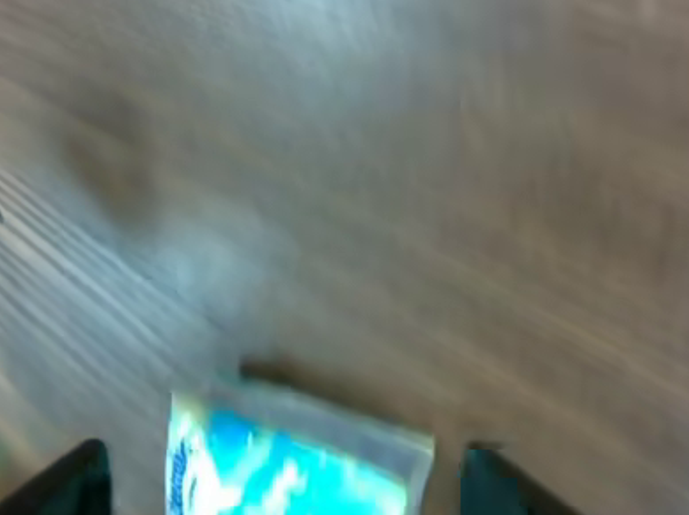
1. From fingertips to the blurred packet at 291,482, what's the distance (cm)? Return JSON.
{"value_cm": 5.8}
